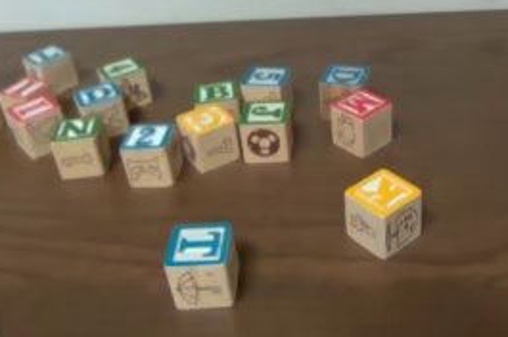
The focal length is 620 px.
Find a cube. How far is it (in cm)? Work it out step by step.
Location: (384, 198)
Edge pixels: (350, 234), (418, 191)
Size in the image = sqrt((418 - 350)**2 + (234 - 191)**2) = 80 px
True size ~ 4.4 cm
Depth = focal length * true size / size in the image = 620 * 4.4 / 80 = 34.1 cm
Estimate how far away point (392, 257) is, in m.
0.33
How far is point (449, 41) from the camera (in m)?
0.55
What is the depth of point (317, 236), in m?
0.35
